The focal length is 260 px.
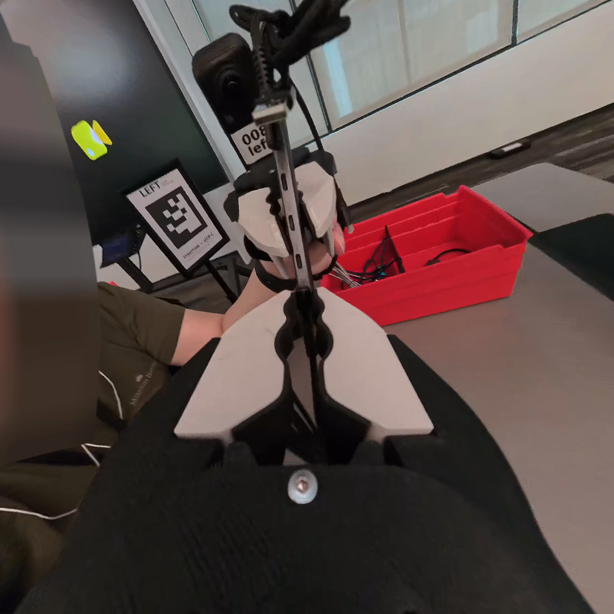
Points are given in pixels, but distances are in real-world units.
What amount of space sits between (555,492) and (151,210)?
1.00 metres

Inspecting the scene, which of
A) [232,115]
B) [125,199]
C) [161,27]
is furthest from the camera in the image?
[161,27]

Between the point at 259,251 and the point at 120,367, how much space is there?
0.33 m

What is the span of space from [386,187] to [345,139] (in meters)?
0.62

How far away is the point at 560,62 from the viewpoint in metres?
2.08

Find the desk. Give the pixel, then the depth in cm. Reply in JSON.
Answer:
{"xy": [498, 382], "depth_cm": 29.8}

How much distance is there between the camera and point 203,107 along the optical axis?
2.06 m

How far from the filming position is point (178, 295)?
2.96 metres

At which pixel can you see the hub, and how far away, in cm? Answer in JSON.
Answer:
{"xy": [289, 212], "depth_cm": 12.9}

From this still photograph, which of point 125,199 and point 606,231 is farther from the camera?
point 125,199

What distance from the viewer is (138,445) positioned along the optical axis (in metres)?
0.06

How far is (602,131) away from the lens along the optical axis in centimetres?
203.1

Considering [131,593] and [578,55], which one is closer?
[131,593]

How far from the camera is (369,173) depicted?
8.615ft

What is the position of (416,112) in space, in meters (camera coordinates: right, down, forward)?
(0.986, -1.750, 2.320)

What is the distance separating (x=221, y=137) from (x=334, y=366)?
107.63 inches

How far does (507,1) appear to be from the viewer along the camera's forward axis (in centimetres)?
194.7

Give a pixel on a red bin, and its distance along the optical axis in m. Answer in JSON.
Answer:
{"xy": [448, 266], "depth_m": 0.334}

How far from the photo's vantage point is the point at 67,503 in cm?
29.4

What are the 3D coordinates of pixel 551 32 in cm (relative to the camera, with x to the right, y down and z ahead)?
(188.4, -212.1, 198.7)
